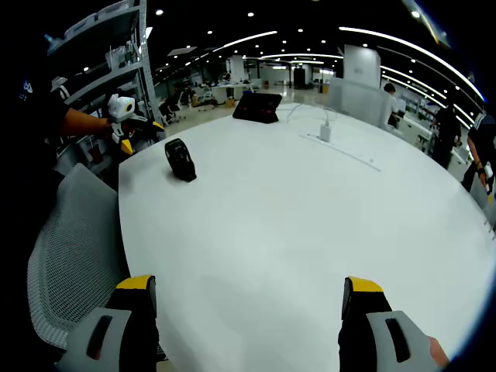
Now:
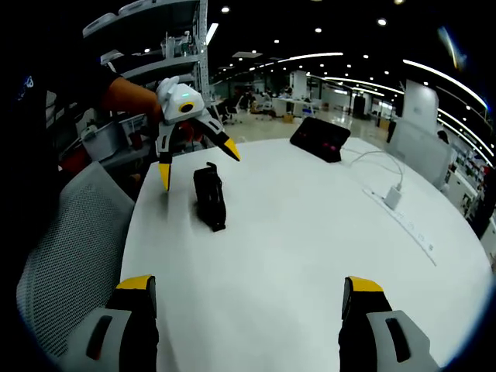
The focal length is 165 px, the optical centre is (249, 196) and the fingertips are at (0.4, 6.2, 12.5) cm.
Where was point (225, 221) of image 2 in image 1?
[195, 172]
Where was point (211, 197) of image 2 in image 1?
[182, 155]
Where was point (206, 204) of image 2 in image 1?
[178, 164]
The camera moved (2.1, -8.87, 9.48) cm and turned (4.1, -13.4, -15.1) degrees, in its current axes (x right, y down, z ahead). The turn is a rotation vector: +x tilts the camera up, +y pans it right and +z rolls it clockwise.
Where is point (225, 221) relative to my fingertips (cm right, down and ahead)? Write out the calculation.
In image 1: (195, 172)
Lens distortion: small
With the camera's turn undone = (195, 172) rotated by (-4.1, 13.4, 15.1) degrees = (241, 177)
Parallax in y = 177 - 221 = -44 px
Pixels from centre = 177 - 196 = -19 px
Depth = (focal length * move down - pixels from centre * move ahead) / parallax = (165 * (-8.87) - (-19) * 9.48) / (-44) = (-1463.55 - (-180.12)) / (-44) = -1283.43 / (-44) = 29.2 cm
Right of the camera ≈ -4.4 cm
Down from the camera ≈ 4.4 cm
Offset = (right, down, depth) - fingertips = (-4.4, 4.4, 29.2) - (0.4, 6.2, 12.5) = (-4.8, -1.8, 16.7) cm
Between the fingers? no
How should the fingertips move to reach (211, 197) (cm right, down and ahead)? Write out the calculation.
In image 1: (182, 155)
Lens distortion: too large to triangulate
Depth ≈ 28.0 cm
Right of the camera = (x - centre x) * depth / focal length = (211 - 249) * 28.0 / 165 = -6.4 cm
Down from the camera = (y - centre y) * depth / focal length = (197 - 196) * 28.0 / 165 = 0.2 cm
Offset = (right, down, depth) - fingertips = (-6.4, 0.2, 28.0) - (0.4, 6.2, 12.5) = (-6.8, -6.0, 15.5) cm
Between the fingers? no
